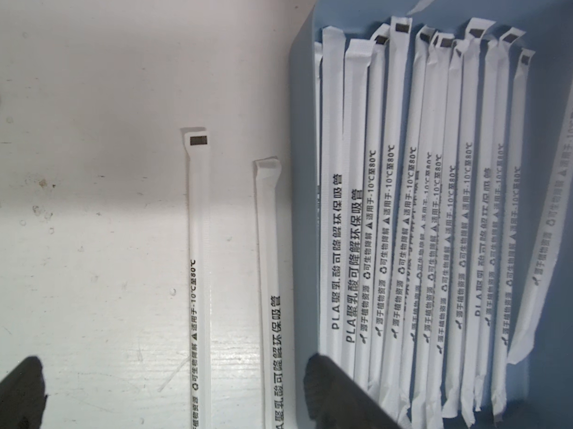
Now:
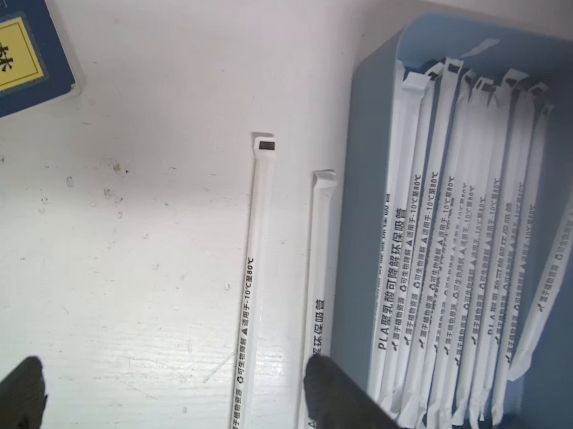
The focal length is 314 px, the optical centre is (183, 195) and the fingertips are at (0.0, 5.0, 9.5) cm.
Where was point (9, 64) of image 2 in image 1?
out of view
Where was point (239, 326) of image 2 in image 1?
[190, 331]
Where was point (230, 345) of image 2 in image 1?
[183, 351]
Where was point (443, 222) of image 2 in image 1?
[408, 199]
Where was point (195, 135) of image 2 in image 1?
[120, 140]
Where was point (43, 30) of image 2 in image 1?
out of view
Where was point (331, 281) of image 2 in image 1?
[287, 275]
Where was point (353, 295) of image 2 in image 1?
[310, 288]
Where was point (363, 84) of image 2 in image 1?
[296, 60]
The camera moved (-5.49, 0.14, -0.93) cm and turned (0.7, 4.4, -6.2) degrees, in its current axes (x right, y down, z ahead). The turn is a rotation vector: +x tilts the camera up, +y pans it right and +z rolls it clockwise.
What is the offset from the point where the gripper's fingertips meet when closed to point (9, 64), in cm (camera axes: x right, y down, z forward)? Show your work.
Match in image 1: out of view, so can't triangulate
Depth ~ 16.2 cm
Right of the camera ~ -9.0 cm
Down from the camera ~ -6.4 cm
From the fingertips = (right, down, depth) - fingertips = (-9.0, -6.4, 16.2) - (0.0, 5.0, 9.5) = (-9.0, -11.4, 6.7) cm
Between the fingers? no
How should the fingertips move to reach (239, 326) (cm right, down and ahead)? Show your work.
Match in image 1: (190, 331)
Lens distortion: small
Without the rotation = (190, 331) rotated by (-0.7, -4.4, 6.2) degrees = (151, 335)
Shift in x = 151 - 239 = -88 px
Pixels from centre = 151 - 183 = -32 px
Depth = (focal length * move right - pixels from centre * move ahead) / shift = (314 * (-5.49) - (-32) * (-0.93)) / (-88) = (-1723.86 - 29.76) / (-88) = -1753.62 / (-88) = 19.9 cm
Right of the camera ~ 3.6 cm
Down from the camera ~ 7.8 cm
From the fingertips = (right, down, depth) - fingertips = (3.6, 7.8, 19.9) - (0.0, 5.0, 9.5) = (3.6, 2.8, 10.4) cm
Between the fingers? no
